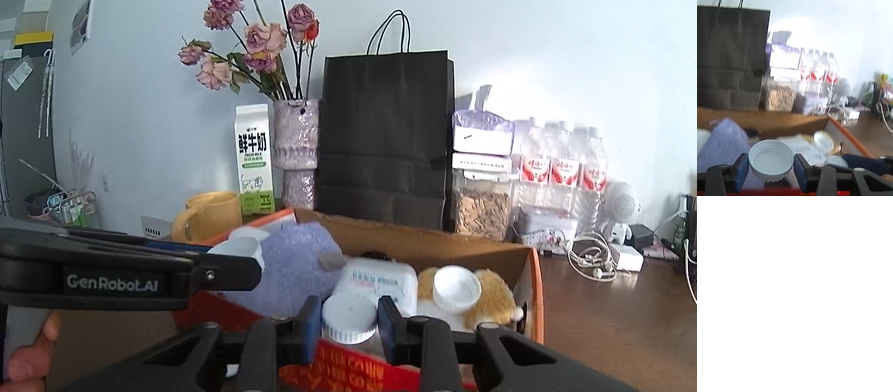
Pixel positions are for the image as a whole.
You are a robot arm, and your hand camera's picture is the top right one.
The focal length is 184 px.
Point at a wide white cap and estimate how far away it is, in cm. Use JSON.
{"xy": [771, 161], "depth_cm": 14.1}
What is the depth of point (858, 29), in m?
0.69
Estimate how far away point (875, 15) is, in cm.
67.6
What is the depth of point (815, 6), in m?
0.62
